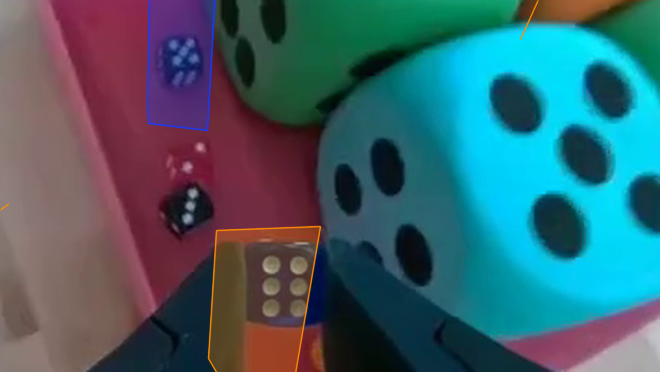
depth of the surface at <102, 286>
Maybe 0.186 meters.

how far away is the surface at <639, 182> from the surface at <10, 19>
Somewhere around 0.203 meters.

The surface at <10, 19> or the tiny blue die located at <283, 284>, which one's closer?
The tiny blue die located at <283, 284> is closest.

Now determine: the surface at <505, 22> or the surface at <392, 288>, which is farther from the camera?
I think the surface at <505, 22>.

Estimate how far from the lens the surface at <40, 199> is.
It's roughly 0.185 meters from the lens.

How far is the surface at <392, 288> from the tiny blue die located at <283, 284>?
It's about 0.021 meters.

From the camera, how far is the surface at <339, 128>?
Depth: 0.192 meters.

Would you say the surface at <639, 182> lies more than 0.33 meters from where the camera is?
No.

